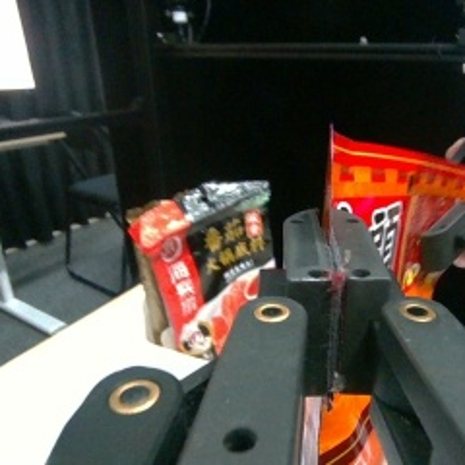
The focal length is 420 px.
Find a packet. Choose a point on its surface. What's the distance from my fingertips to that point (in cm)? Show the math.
Where the fingertips would meet: at (317, 261), depth ≈ 11.4 cm
Packet: at (202, 237), depth ≈ 42.2 cm
Forward = object depth - fingertip depth = 42.2 - 11.4 = 30.8 cm
Right of the fingertips ≈ -8.8 cm
Down from the fingertips ≈ -0.3 cm
Total distance = √(forward² + right² + down²) = √(30.8² + (-8.8)² + (-0.3)²) = 32.0 cm
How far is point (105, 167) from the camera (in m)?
2.473
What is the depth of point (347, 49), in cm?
108.0
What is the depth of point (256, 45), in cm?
120.0
